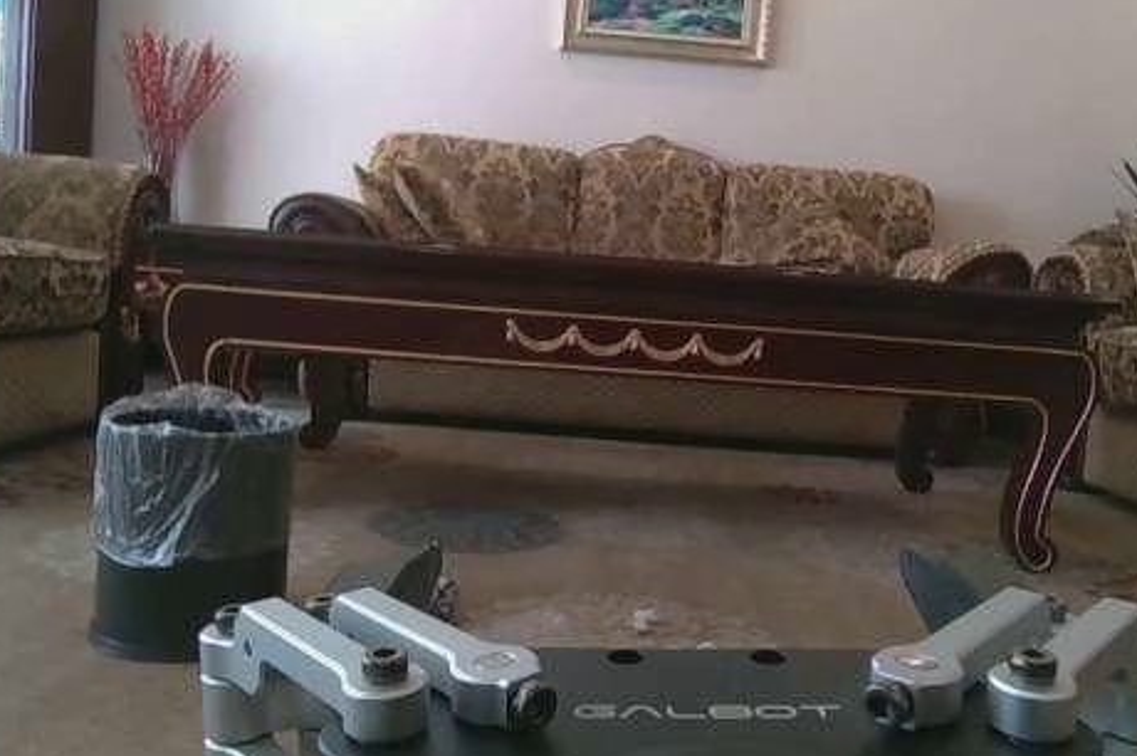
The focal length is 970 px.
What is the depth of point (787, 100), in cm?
374.8
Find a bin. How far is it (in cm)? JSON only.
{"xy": [189, 512], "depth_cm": 106.6}
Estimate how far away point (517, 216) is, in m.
3.420
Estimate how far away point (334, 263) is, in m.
1.692
